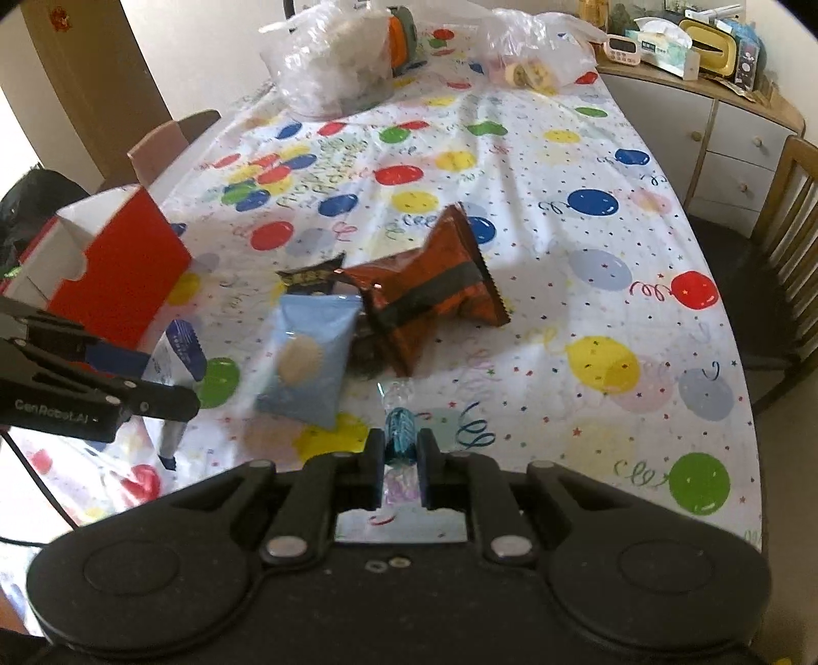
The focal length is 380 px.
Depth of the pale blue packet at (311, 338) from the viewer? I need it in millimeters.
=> About 223 millimeters
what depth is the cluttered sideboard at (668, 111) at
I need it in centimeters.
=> About 48.9 centimeters
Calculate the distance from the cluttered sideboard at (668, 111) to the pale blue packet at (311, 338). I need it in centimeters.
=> About 77.1 centimeters
